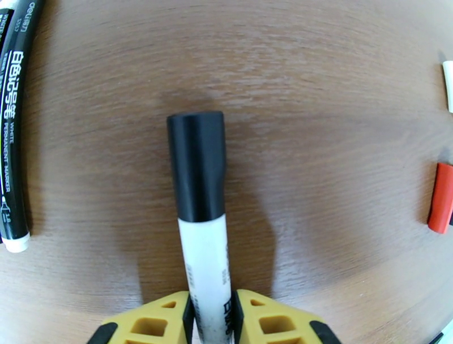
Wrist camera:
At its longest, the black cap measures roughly 30 millimetres.
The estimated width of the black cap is 15 millimetres.
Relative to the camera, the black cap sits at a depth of 62 millimetres.
